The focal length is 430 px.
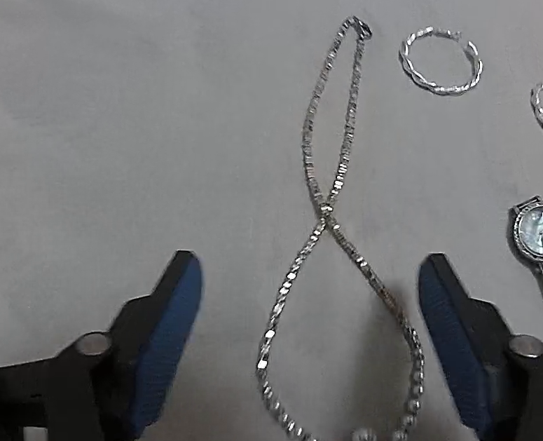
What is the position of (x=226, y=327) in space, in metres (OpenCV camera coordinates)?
(-0.015, 0.036, 0.140)

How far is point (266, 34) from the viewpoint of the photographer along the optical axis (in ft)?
0.608

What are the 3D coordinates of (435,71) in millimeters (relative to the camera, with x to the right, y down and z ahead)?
(75, -67, 179)

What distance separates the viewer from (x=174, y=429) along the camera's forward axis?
127mm

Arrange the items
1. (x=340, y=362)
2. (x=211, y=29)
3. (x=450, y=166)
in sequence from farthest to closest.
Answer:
(x=211, y=29)
(x=450, y=166)
(x=340, y=362)

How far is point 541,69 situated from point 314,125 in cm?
13.1

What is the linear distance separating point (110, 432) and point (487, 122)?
0.180 metres

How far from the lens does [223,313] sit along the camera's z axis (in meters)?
0.141

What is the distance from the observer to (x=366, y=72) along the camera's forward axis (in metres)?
0.178

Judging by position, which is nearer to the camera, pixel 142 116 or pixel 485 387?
pixel 485 387

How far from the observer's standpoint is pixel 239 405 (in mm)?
131

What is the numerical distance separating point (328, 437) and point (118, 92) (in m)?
0.157

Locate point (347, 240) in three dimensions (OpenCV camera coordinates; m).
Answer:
(0.027, 0.007, 0.150)

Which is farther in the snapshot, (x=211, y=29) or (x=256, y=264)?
(x=211, y=29)

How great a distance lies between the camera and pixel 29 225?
0.493 feet

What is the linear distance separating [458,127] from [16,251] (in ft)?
0.616

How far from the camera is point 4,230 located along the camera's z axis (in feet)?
0.489

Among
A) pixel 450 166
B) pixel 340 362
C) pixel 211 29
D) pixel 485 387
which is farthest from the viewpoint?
pixel 211 29

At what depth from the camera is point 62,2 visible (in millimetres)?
195

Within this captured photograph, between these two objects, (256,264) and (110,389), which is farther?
(256,264)

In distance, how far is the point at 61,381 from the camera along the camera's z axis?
0.071 meters

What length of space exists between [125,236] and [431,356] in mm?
115

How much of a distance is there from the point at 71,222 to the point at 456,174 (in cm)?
15.1
